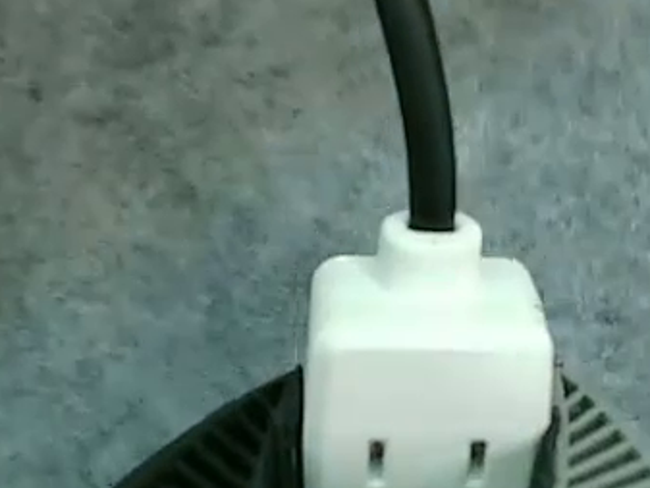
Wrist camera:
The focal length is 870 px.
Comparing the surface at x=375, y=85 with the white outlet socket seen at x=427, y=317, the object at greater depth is the surface at x=375, y=85.
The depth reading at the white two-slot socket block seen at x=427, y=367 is 4.1 inches.
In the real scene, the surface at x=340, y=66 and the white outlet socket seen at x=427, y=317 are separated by 3.4 inches, point to point.
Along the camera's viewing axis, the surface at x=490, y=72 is 6.7 inches out.
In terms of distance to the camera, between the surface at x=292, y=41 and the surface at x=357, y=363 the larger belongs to the surface at x=292, y=41.
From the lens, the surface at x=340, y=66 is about 7.1 inches away.
